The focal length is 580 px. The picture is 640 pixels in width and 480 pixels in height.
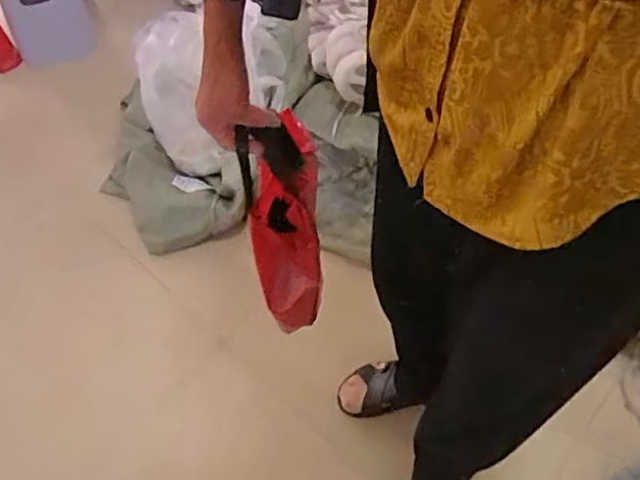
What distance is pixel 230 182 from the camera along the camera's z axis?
1235 mm

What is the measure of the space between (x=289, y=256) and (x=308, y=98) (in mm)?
641

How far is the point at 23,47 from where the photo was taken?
5.180 feet

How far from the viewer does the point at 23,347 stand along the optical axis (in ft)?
5.125

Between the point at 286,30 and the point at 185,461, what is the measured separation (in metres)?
0.950

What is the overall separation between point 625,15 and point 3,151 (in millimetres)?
1717

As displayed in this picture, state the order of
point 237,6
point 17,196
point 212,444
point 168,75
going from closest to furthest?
point 237,6 → point 212,444 → point 168,75 → point 17,196

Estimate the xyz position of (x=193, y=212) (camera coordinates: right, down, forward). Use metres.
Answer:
(-0.281, -0.062, 1.254)

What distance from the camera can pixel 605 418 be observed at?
3.449 ft

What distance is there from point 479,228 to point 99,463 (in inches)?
37.85

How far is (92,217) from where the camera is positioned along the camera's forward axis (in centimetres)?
181.1

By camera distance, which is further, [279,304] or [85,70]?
[85,70]

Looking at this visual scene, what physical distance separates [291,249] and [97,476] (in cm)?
68.9

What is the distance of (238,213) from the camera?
1217 mm

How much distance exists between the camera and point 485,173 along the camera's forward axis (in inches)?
16.36

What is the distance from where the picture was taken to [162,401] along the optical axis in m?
1.148

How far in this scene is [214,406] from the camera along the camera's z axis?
115.6 cm

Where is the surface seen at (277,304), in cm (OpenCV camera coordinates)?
(-5.6, 8.1, 74.9)

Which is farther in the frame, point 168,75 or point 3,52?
point 3,52

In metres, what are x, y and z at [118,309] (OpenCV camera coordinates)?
(-0.637, 0.216, 1.802)

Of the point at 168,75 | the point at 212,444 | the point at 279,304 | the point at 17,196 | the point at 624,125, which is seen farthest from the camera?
the point at 17,196

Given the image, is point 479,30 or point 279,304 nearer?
point 479,30

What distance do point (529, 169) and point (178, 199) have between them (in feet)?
3.308
